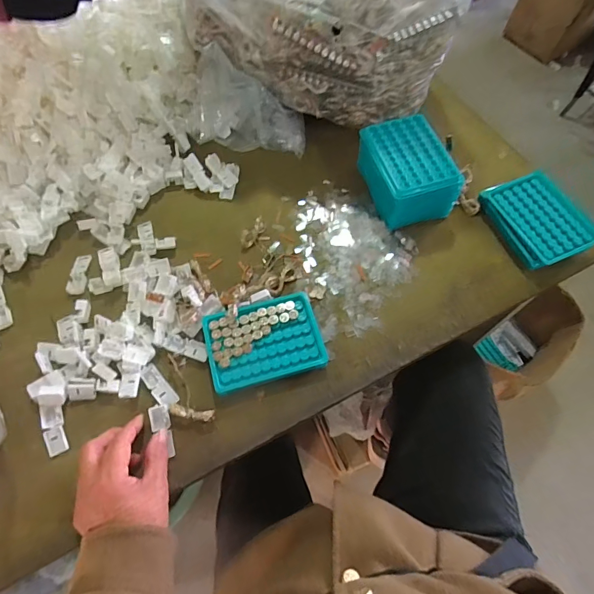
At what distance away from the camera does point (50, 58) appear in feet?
1.73

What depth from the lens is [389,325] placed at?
0.49m

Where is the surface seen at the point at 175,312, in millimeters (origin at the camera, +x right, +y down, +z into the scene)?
(-147, 19, 487)

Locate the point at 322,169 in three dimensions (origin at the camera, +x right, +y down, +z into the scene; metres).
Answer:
(0.038, -0.194, 0.612)

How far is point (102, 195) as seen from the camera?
0.55 metres

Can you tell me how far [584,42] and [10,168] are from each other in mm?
2123

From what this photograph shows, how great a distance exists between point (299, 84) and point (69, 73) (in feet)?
1.01

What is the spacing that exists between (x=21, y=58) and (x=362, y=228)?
19.55 inches

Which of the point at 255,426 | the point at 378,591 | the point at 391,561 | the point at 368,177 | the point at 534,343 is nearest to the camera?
the point at 378,591

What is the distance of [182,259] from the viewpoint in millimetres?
538

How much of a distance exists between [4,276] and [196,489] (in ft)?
2.15

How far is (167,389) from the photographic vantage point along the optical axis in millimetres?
452

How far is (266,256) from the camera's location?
0.53 m

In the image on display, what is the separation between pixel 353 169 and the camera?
599 millimetres

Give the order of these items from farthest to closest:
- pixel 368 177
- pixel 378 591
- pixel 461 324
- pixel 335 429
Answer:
1. pixel 335 429
2. pixel 368 177
3. pixel 461 324
4. pixel 378 591

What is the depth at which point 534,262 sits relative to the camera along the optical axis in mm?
516

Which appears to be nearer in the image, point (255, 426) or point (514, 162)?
point (255, 426)

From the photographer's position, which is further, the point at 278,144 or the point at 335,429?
the point at 335,429

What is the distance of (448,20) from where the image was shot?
491 millimetres

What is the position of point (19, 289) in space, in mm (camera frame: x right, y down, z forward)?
(-354, -10, 513)

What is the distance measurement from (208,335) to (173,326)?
50mm

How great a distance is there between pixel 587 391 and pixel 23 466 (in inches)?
50.16

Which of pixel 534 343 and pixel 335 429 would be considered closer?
pixel 335 429
